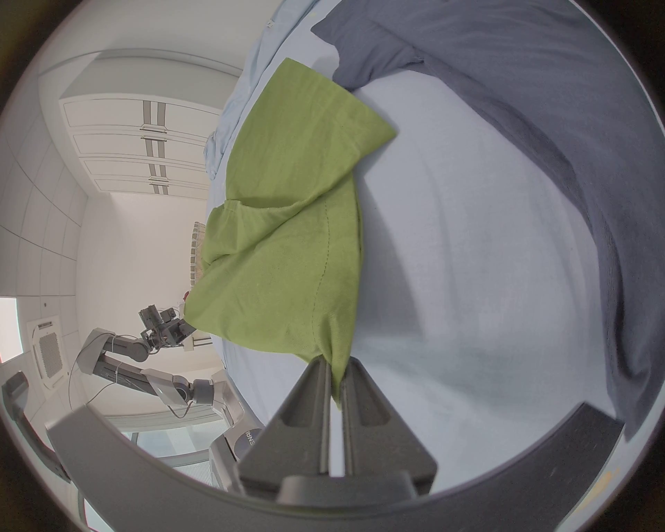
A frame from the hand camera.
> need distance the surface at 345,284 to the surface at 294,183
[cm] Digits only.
9.4
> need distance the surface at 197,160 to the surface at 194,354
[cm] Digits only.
318.7
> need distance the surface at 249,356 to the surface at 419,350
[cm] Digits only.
27.4
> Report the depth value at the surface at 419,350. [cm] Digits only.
7.2
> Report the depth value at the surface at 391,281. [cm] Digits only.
8.5
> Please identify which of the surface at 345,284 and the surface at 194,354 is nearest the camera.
surface at 345,284
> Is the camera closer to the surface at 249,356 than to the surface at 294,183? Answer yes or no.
No
